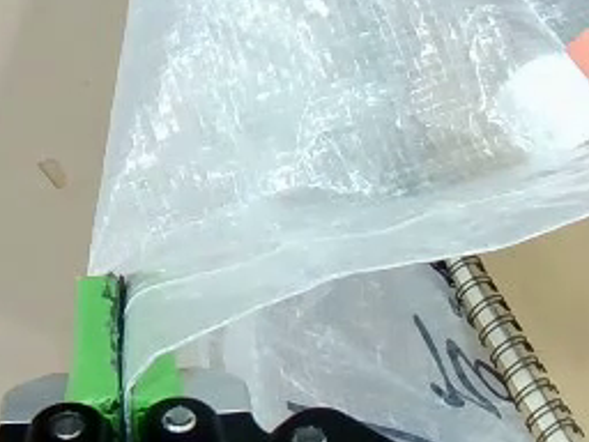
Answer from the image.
In this image, which is closer: pixel [37, 346] or pixel [277, 14]?
Answer:
pixel [277, 14]
Which one is farther, camera-wise: pixel [100, 111] or pixel [463, 33]?
Answer:
pixel [100, 111]
Ranking pixel [21, 334] and pixel [226, 141] by distance from the camera, which comes out farther?
Answer:
pixel [21, 334]
Where along the depth axis is pixel [249, 31], counting from the camera? Use cm.
Answer:
20.5 cm
